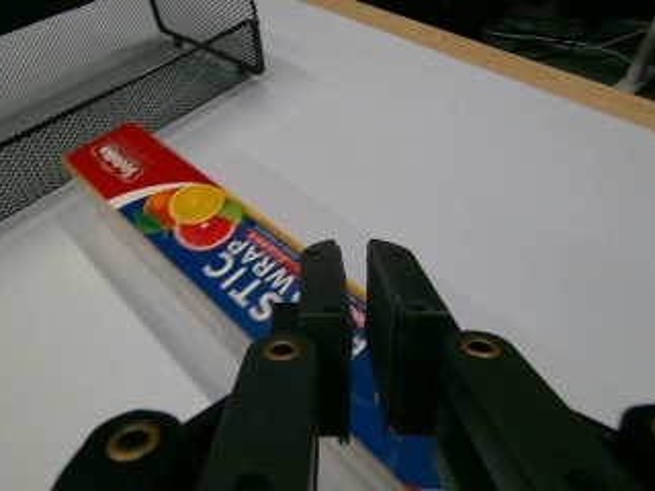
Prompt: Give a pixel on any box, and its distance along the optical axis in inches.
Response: <220, 250>, 8.6 inches

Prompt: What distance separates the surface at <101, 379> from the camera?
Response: 9.4 inches

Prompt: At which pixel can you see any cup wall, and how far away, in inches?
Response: not in frame

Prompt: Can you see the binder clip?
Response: no

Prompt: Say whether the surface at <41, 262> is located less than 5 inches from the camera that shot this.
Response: no

